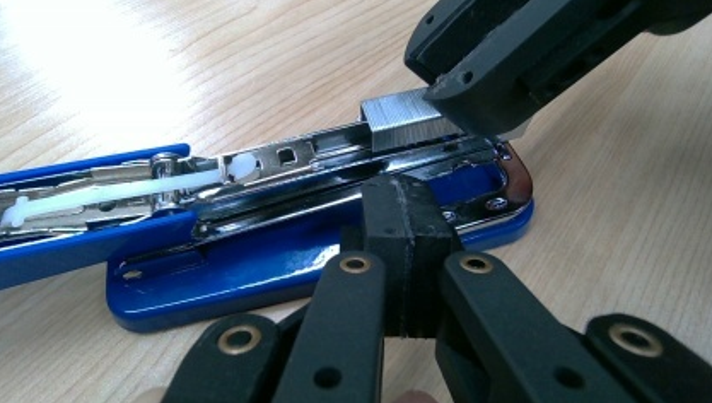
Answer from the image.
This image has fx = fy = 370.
Query: For the log: distance between the strip near (403,118) and the stapler near (250,260)?
Result: approximately 5.8 cm
Query: Distance of the surface at (315,227) relative to the surface at (646,166)?
Result: approximately 13.4 cm
Query: What's the length of the vector from the surface at (547,175) to the surface at (287,48)?
Result: approximately 13.0 cm
Query: Estimate the camera's range to the surface at (315,227).
Result: approximately 11.0 cm
Query: Report the depth value at the strip near (403,118).
Result: approximately 9.8 cm
Query: Estimate the depth separation of the surface at (287,48) relative to the stapler near (250,260).
Result: approximately 7.6 cm
Query: Where along the depth axis is the surface at (306,270), counting from the camera?
Result: approximately 10.4 cm
